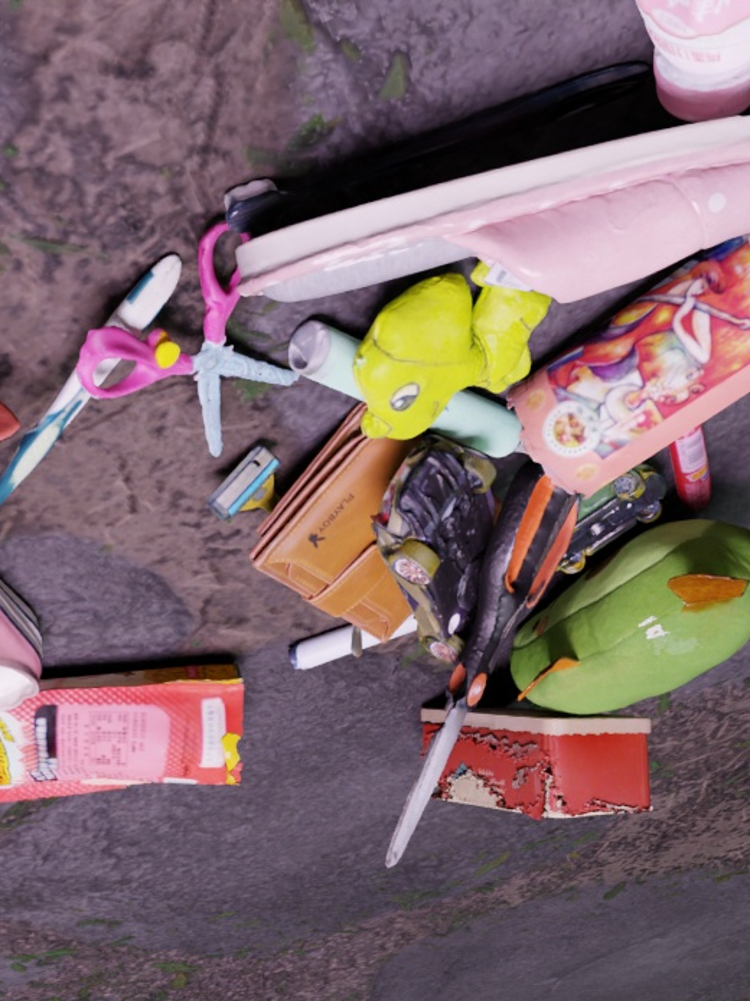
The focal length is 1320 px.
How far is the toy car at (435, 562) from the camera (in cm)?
68.6
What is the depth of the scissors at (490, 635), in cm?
70.2
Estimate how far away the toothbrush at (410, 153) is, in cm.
53.4
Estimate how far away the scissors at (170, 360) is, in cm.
58.2
